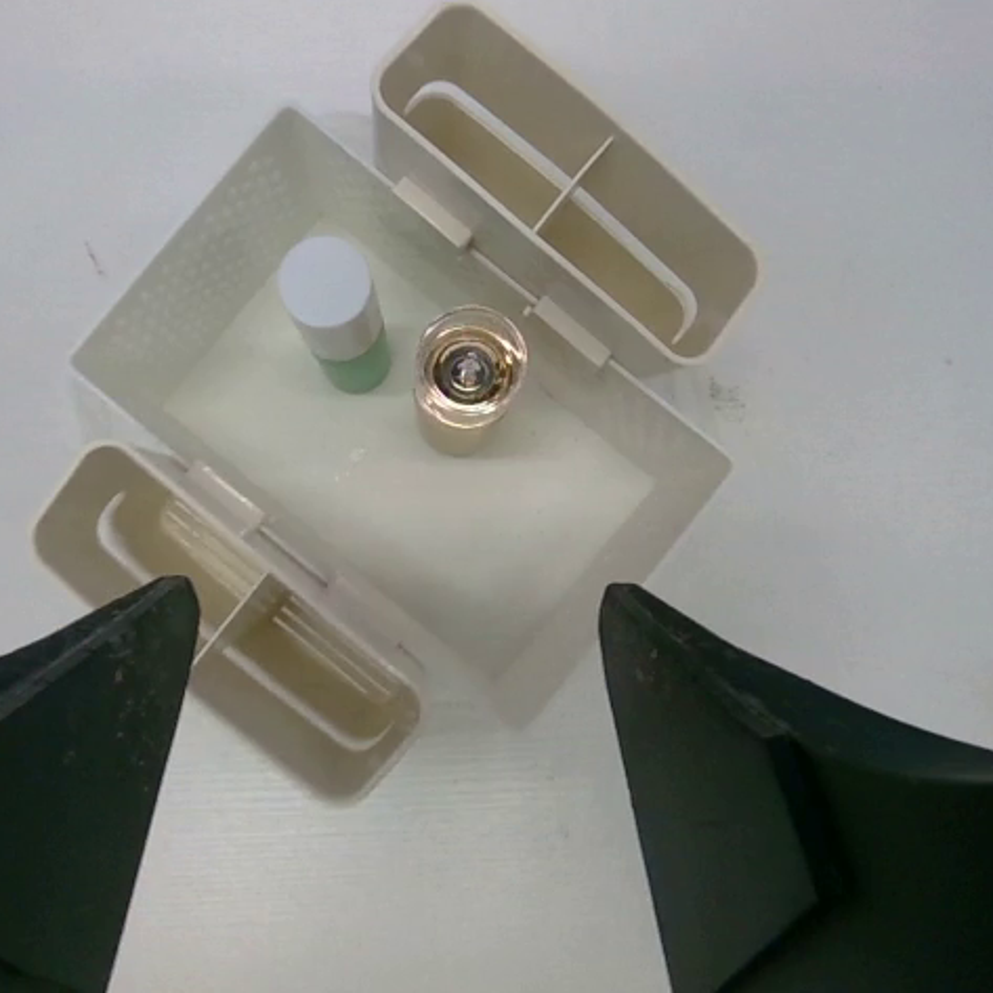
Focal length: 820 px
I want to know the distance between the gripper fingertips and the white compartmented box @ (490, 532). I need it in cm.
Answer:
About 22.1 cm
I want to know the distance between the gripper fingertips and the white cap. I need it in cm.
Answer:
About 13.6 cm
